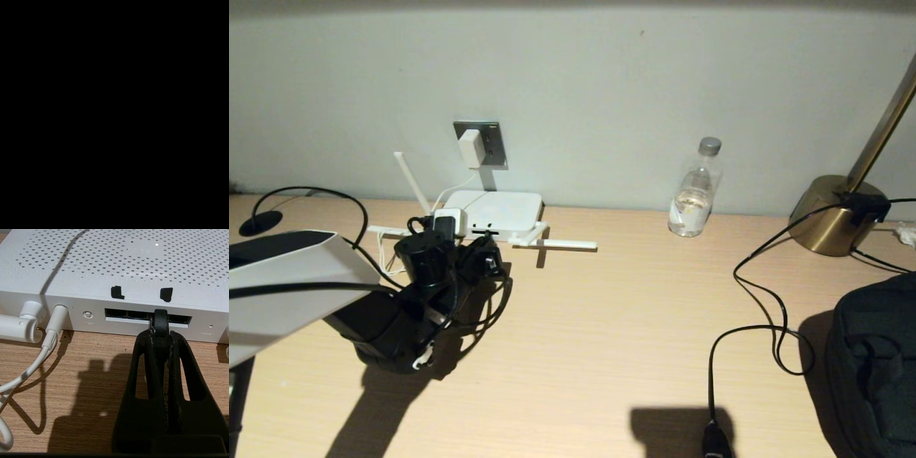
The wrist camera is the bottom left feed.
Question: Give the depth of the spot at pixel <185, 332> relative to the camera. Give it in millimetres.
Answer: 156 mm

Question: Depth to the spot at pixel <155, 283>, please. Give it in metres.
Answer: 0.144 m

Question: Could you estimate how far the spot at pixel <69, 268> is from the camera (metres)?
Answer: 0.155 m

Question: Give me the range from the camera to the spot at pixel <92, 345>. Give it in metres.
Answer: 0.170 m

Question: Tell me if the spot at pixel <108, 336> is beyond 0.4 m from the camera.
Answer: no

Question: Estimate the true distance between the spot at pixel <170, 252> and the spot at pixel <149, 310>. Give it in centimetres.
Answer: 5.7 cm

